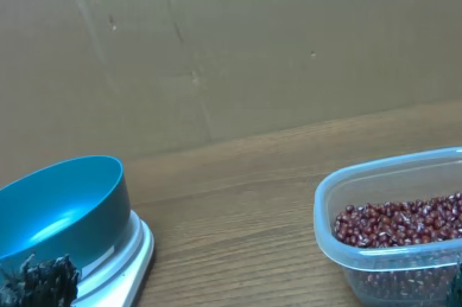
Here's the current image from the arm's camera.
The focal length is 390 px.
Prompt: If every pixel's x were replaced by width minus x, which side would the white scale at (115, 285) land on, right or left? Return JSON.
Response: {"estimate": "right"}

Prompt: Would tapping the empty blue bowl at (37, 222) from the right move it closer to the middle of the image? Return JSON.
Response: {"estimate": "no"}

